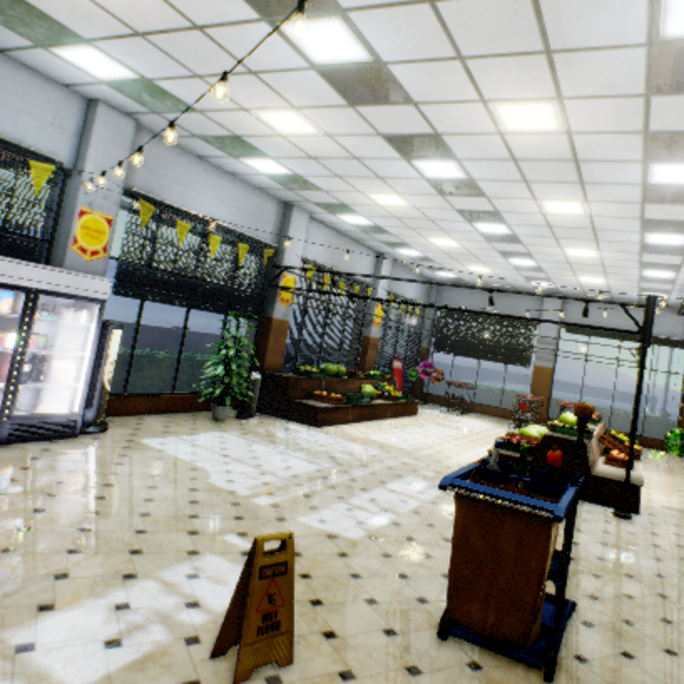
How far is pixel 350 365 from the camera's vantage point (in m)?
16.8

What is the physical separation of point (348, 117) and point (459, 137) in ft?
5.07

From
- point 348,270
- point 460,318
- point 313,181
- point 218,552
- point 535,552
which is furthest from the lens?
point 460,318

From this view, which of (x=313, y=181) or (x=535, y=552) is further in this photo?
(x=313, y=181)

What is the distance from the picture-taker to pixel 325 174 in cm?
1008

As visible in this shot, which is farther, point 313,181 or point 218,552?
point 313,181

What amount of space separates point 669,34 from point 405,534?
5.48 meters

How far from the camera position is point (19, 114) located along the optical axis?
791 cm

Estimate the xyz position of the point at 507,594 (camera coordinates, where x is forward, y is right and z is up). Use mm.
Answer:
(3216, 1018, -1516)

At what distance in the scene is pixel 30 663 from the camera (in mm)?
3244

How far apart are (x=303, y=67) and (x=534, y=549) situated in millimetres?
5539

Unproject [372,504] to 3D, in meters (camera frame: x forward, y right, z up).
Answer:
(6.93, 0.43, -2.04)

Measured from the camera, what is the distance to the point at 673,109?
518 centimetres

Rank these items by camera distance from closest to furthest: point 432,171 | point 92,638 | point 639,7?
point 92,638
point 639,7
point 432,171

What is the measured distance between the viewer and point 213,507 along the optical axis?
6065 millimetres

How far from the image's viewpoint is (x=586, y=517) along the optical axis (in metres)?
7.65

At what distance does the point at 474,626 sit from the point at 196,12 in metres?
5.97

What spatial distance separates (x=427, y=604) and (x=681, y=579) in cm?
333

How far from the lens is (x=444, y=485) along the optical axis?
330cm

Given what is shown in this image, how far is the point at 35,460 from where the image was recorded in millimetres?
6917

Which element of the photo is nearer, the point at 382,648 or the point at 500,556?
the point at 500,556

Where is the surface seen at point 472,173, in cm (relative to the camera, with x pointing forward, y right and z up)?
(835, 216, 276)

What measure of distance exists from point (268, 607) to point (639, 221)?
8976 mm
